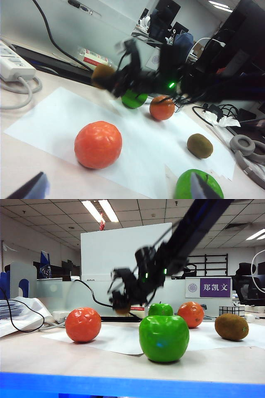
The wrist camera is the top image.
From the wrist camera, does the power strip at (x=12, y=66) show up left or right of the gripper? left
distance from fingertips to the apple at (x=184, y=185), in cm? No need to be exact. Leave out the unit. 27
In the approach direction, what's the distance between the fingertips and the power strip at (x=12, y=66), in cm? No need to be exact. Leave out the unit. 28
